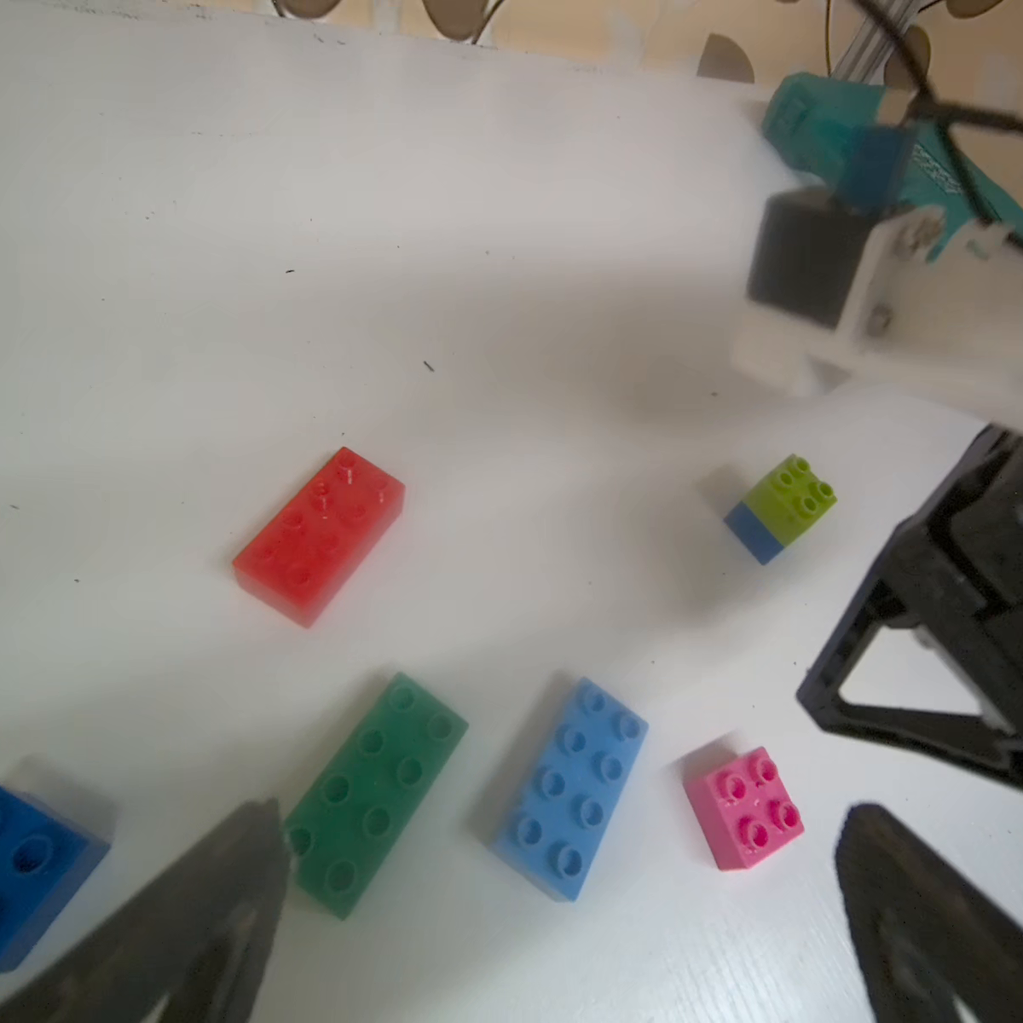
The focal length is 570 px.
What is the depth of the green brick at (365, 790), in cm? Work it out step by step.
Physical size ≈ 3.0 cm
Endpoints: (329, 763), (407, 822)
Apparent size = sqrt((407 - 329)^2 + (822 - 763)^2) = 98 px
Depth = focal length * physical size / apparent size = 570 * 3.0 / 98 = 17.4 cm
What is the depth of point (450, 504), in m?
0.265
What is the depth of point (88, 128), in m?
0.313
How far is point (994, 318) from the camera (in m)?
0.133
